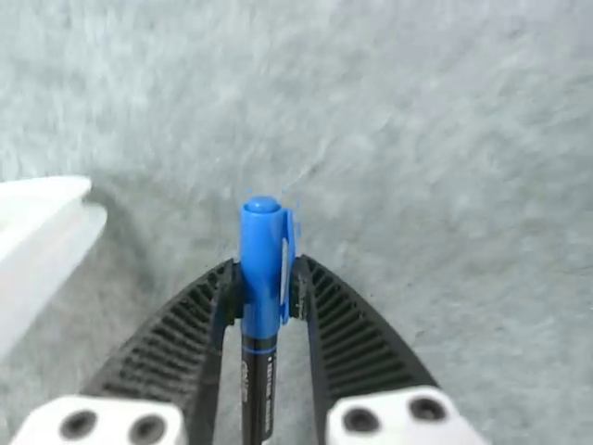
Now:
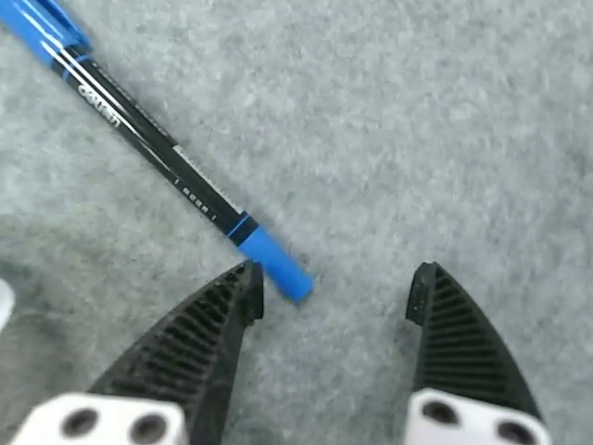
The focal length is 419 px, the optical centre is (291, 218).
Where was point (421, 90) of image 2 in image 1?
out of view
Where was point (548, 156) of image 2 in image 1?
out of view
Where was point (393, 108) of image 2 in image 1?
out of view
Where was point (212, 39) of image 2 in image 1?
out of view
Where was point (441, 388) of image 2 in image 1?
on the gripper
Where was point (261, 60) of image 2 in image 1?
out of view
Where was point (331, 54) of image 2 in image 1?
out of view
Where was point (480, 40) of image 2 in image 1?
out of view
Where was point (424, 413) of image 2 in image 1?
on the gripper
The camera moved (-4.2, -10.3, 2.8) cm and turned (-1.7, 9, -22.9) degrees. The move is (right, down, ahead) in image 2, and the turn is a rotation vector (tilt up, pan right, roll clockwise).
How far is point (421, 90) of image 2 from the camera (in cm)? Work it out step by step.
Match in image 1: out of view, so can't triangulate
Depth ≈ 13.2 cm
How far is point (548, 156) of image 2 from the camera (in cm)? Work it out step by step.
Match in image 1: out of view, so can't triangulate
Depth ≈ 13.6 cm
